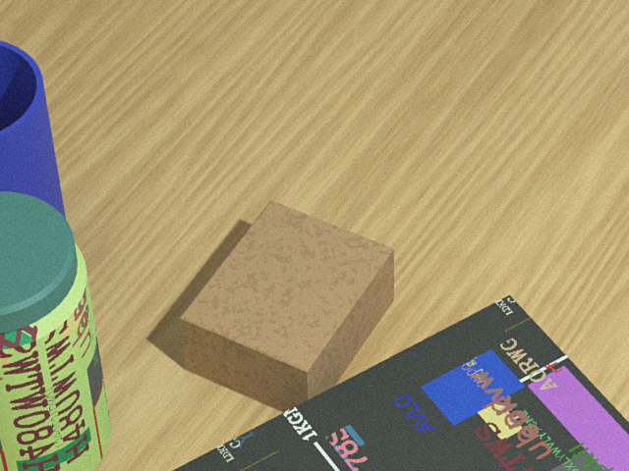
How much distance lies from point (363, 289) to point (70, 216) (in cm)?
17.2

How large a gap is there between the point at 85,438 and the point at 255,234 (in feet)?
0.437

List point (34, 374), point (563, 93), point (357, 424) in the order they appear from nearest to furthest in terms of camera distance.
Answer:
1. point (34, 374)
2. point (357, 424)
3. point (563, 93)

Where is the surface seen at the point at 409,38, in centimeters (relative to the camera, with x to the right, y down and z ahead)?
(5.1, -10.6, 114.0)

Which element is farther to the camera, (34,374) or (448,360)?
(448,360)

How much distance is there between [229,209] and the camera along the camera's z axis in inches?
41.70

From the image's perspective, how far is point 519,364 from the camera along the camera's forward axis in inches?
37.69

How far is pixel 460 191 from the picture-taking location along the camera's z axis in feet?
3.489

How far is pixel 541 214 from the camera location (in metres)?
1.052

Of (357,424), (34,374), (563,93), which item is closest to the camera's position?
(34,374)

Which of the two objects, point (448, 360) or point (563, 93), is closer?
point (448, 360)

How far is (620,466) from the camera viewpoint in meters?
0.918

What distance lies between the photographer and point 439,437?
3.055ft

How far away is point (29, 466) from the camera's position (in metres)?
0.918

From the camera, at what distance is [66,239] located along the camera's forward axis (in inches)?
34.27

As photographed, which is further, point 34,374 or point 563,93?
point 563,93

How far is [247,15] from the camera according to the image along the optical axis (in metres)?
1.156

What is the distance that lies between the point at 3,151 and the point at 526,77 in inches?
11.73

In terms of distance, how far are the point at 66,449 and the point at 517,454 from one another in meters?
0.196

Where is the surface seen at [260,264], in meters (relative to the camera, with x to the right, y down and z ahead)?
(-0.025, 0.013, 0.982)

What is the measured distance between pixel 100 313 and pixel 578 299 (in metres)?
0.229

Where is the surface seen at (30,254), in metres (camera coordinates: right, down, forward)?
(-0.116, 0.008, 0.865)

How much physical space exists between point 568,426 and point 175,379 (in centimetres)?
18.5
